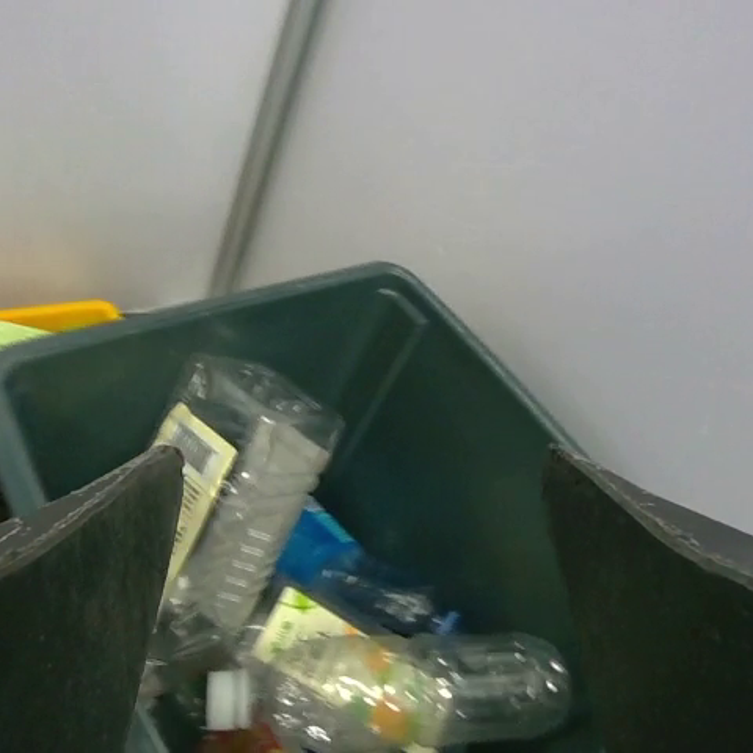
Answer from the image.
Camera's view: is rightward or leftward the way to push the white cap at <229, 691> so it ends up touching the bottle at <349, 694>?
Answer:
rightward
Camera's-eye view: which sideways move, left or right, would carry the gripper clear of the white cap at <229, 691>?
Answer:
right
